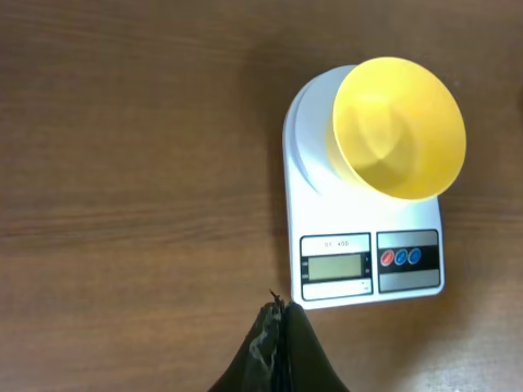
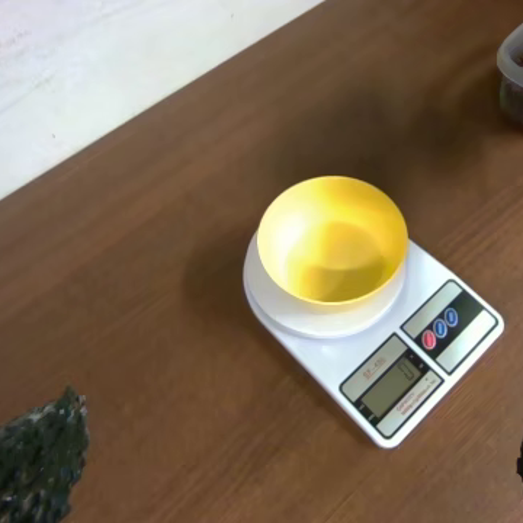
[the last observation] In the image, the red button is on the right.
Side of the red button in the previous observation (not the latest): right.
